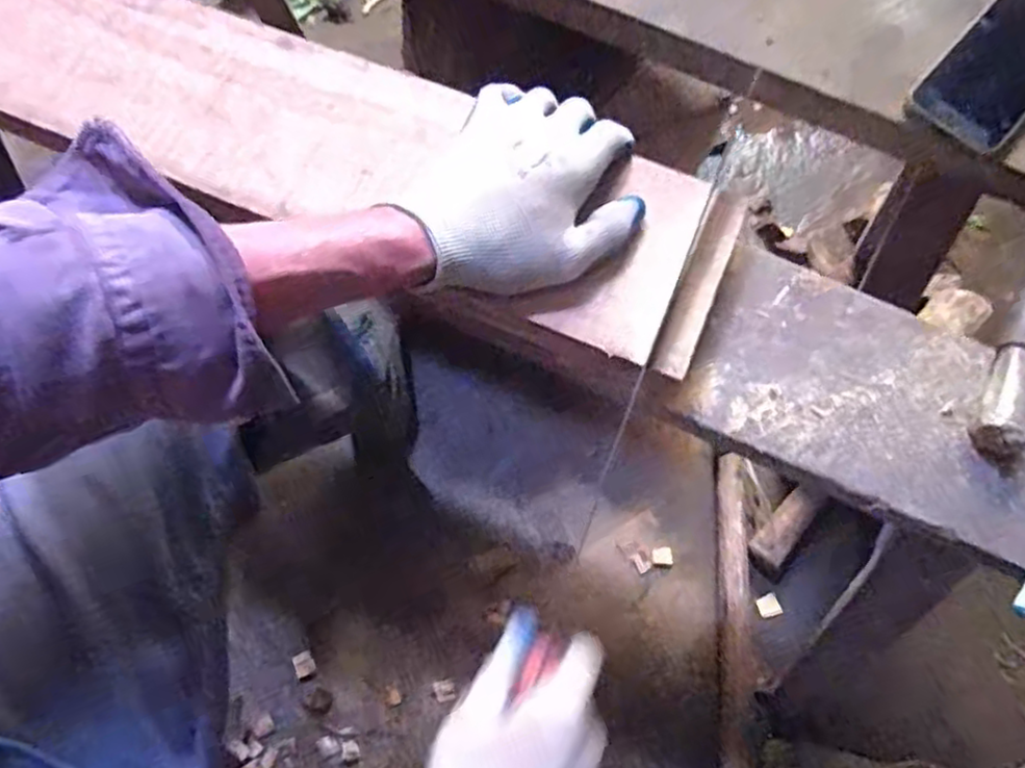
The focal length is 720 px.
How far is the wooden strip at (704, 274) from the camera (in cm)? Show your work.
Endpoints: (734, 195), (664, 377)
Physical span ≈ 11.8 cm
Span in pixels = √((734 - 664)² + (377 - 195)²) = 195 px
Distance from the camera = focal length · physical span / span in pixels = 720 · 11.8 / 195 = 43.6 cm
